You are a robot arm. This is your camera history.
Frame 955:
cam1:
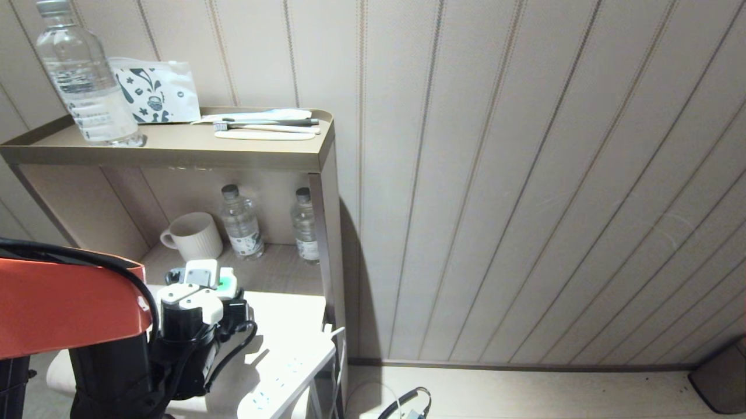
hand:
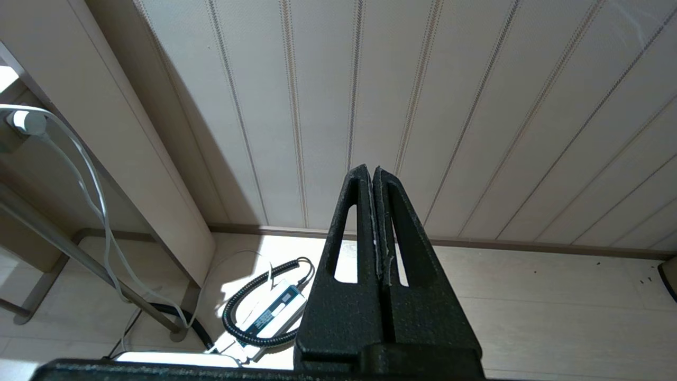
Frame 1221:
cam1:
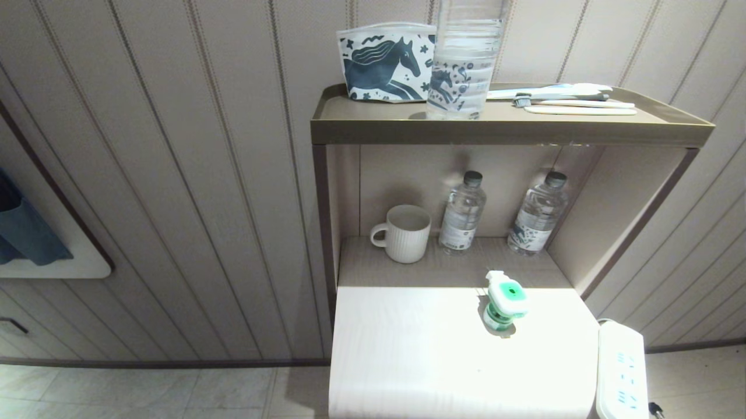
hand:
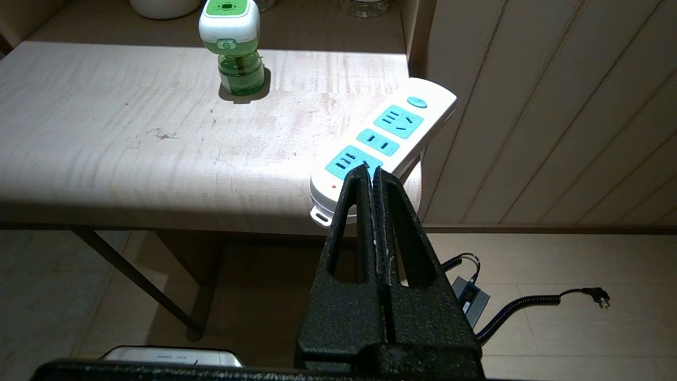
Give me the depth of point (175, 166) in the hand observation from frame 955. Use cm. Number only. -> 83.6
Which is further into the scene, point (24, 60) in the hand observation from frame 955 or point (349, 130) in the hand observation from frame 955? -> point (349, 130) in the hand observation from frame 955
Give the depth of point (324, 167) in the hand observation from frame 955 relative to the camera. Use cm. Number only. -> 87.6
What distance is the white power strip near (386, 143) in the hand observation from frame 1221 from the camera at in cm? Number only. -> 27.1
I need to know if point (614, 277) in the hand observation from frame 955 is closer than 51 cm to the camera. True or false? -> False
